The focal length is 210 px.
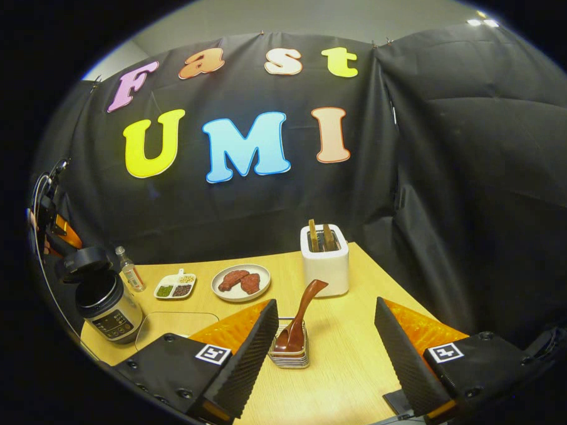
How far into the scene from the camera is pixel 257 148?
790 millimetres

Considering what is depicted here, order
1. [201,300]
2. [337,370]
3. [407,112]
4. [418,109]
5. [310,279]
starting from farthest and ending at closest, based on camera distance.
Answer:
[407,112] > [418,109] > [201,300] > [310,279] > [337,370]

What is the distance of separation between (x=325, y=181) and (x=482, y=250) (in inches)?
29.13

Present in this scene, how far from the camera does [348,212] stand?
3.001 ft

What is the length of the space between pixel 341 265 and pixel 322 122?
698 millimetres

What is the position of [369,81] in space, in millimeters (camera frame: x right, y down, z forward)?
(403, -813, 784)

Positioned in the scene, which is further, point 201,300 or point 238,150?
point 238,150

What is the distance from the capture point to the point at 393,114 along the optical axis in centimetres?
79.6

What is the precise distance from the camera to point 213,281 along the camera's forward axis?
2.012 feet

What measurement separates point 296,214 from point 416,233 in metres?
0.564

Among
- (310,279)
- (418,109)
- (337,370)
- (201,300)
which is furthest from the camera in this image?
(418,109)

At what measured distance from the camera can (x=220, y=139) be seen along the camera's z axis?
75.4 cm

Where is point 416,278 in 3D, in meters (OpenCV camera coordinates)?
(0.600, 0.350, 0.730)

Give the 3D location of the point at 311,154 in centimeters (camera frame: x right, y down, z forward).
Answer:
(11.4, -28.4, 83.2)

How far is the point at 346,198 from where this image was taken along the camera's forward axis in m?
0.898

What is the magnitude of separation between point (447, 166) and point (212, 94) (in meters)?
1.045

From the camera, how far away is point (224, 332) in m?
0.092

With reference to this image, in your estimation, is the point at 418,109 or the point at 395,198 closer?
the point at 418,109

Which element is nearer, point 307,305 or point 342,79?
point 307,305

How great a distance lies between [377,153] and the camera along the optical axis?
2.784 feet

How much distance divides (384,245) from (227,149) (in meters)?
0.879

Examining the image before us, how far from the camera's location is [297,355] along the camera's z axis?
261mm

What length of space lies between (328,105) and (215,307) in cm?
100.3
